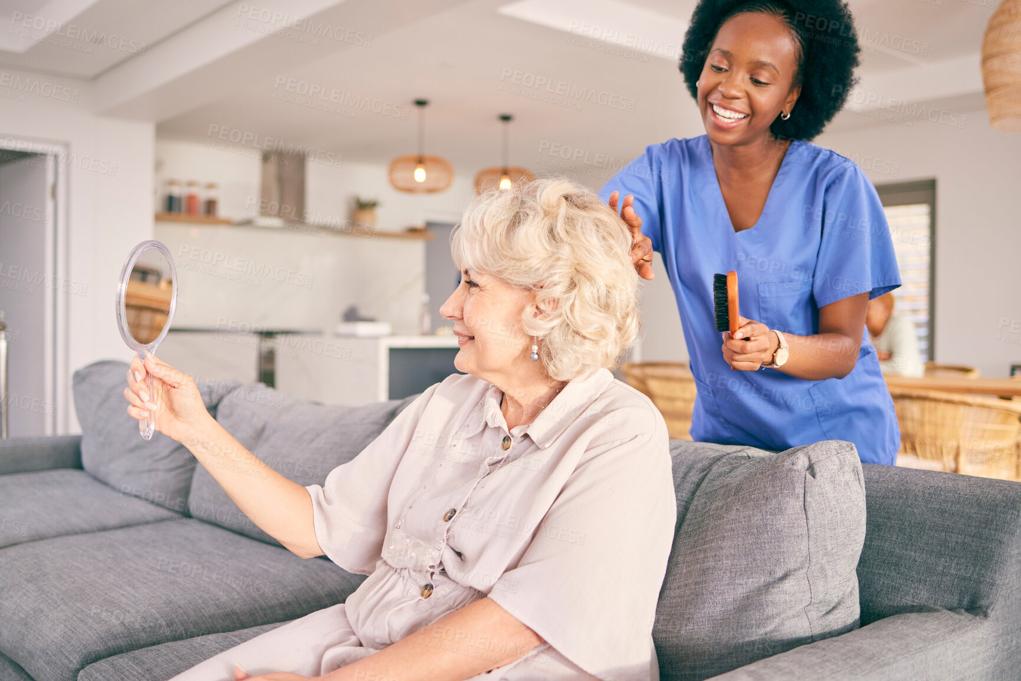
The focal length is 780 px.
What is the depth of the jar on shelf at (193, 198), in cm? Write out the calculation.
Edges: (191, 180), (192, 215)
Physical size ≈ 29.8 cm
Size in pixels = √((192 − 191)² + (215 − 180)²) = 35 px
Depth = focal length × physical size ÷ size in pixels = 780 × 29.8 ÷ 35 = 664.1 cm
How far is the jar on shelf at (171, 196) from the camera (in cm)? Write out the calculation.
Edges: (172, 179), (173, 213)
Physical size ≈ 28.9 cm
Size in pixels = √((173 − 172)² + (213 − 179)²) = 34 px
Depth = focal length × physical size ÷ size in pixels = 780 × 28.9 ÷ 34 = 663.0 cm
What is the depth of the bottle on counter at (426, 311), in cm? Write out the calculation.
Edges: (424, 292), (424, 335)
Physical size ≈ 34.9 cm
Size in pixels = 335 − 292 = 43 px
Depth = focal length × physical size ÷ size in pixels = 780 × 34.9 ÷ 43 = 633.1 cm
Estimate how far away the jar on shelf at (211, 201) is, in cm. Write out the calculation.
Edges: (211, 182), (210, 216)
Physical size ≈ 30.2 cm
Size in pixels = √((211 − 210)² + (216 − 182)²) = 34 px
Depth = focal length × physical size ÷ size in pixels = 780 × 30.2 ÷ 34 = 692.8 cm
